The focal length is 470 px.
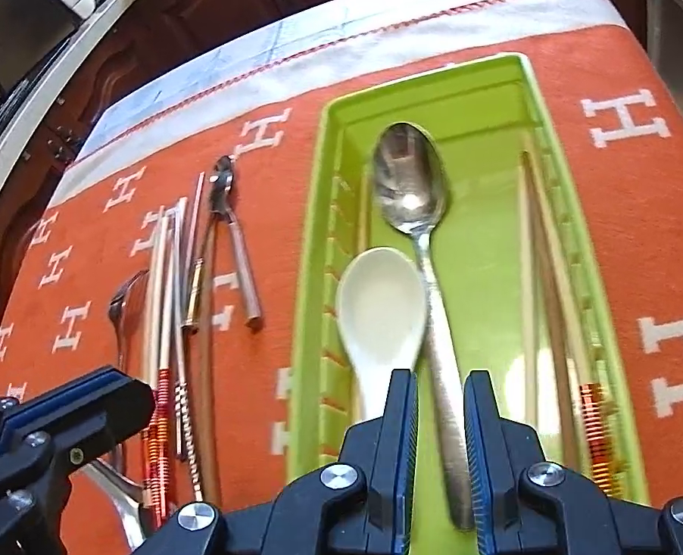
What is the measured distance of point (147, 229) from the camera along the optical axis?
0.391 metres

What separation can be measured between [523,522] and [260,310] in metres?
0.226

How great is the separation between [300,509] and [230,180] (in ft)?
1.042

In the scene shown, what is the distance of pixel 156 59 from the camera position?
0.981 meters

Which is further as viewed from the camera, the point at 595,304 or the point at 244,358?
the point at 244,358

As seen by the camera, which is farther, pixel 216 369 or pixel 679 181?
pixel 216 369

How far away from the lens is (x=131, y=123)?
21.88 inches

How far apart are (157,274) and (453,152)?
234 millimetres

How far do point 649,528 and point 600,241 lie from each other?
0.178 meters

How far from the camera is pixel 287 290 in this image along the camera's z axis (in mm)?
280

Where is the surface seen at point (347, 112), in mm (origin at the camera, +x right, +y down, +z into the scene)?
(1, -102, 279)

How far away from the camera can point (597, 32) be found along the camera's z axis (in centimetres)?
28.6

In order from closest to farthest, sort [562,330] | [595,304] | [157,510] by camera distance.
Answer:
[595,304], [562,330], [157,510]

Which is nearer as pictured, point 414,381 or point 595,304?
point 414,381

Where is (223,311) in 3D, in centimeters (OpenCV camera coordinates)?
(-7.7, 2.2, 29.6)

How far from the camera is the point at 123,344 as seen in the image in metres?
0.329

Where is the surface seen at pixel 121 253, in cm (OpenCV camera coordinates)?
(-20.3, -2.1, 39.3)

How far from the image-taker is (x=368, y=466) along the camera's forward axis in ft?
0.286

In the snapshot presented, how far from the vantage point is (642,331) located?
175 millimetres

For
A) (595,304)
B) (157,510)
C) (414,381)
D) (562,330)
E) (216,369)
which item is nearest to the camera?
(414,381)

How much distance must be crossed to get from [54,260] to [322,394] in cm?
42.1

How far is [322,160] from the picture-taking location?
255mm

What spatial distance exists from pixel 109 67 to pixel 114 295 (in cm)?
71.3
